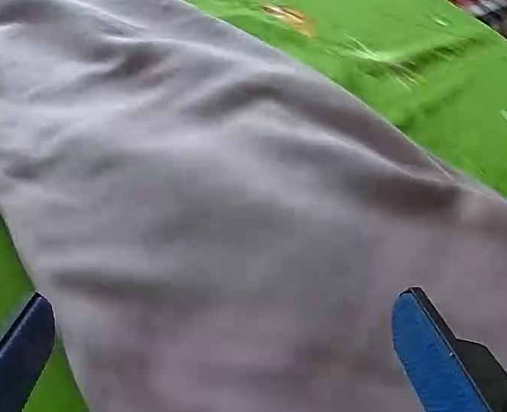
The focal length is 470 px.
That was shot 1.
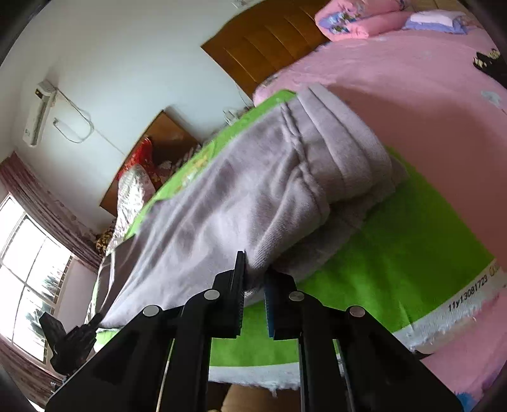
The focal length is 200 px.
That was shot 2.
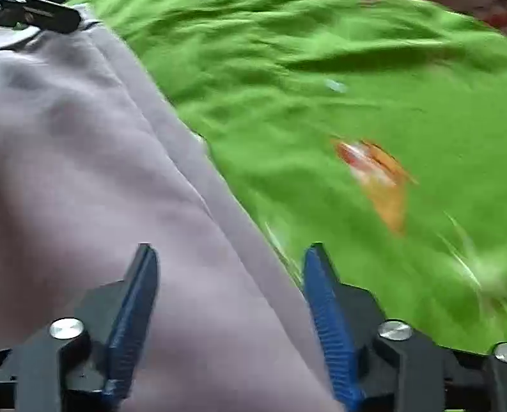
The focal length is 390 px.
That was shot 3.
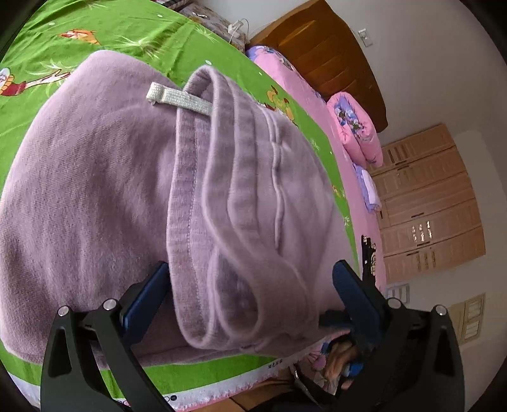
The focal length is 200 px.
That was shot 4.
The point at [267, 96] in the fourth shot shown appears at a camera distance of 13.8 inches.
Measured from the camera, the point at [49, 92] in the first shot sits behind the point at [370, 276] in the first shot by 2.2 inches.
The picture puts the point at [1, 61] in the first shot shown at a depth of 10.7 inches.
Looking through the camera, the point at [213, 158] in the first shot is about 8.9 inches away.
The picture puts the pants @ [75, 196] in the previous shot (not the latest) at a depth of 7.4 inches.
